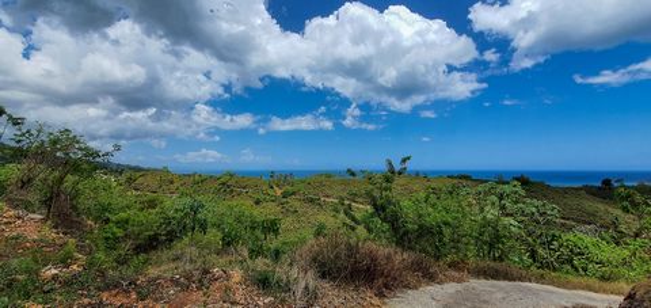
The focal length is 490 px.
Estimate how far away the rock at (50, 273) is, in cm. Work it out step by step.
Edge pixels: (41, 278), (61, 268)
Real size ≈ 30.7 cm
Apparent size = √((61 − 41)² + (278 − 268)²) = 22 px
Distance from the camera = focal length × real size ÷ apparent size = 490 × 30.7 ÷ 22 = 683.8 cm
